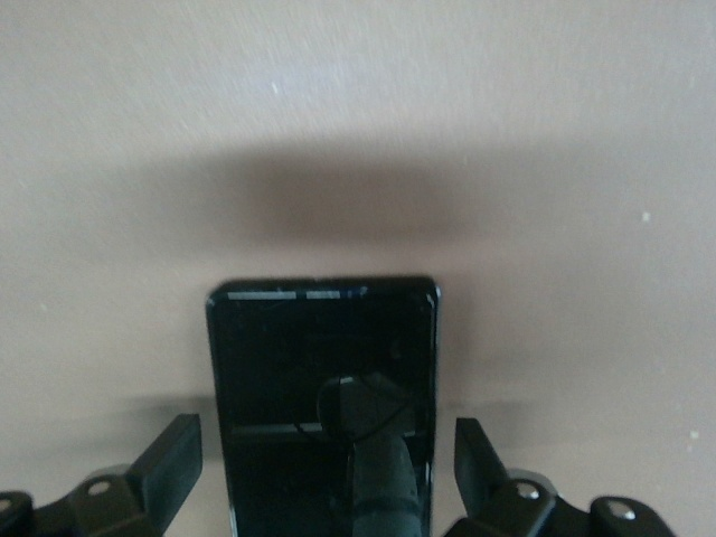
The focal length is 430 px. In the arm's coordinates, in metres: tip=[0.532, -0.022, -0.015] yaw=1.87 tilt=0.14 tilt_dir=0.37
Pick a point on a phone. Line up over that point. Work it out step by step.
Phone: at (322, 348)
Spot straight below the gripper: (332, 427)
Offset right in the picture ≈ -0.001 m
Offset up in the picture ≈ 0.041 m
Picture right, in the arm's axes = (cos(yaw), sin(yaw)) = (cos(1.87), sin(1.87)) = (-0.295, 0.956)
Picture up, in the arm's axes = (-sin(yaw), cos(yaw)) = (-0.956, -0.295)
Move = offset right * picture right + offset up * picture up = -0.001 * (-0.295, 0.956) + 0.041 * (-0.956, -0.295) = (-0.039, -0.013) m
New position = tip + move = (0.532, -0.022) + (-0.039, -0.013) = (0.493, -0.035) m
Distance to move = sqrt((-0.039)^2 + (-0.013)^2) = 0.041 m
Lined up already (within 0.02 m)? 0.041 >= 0.02, so no
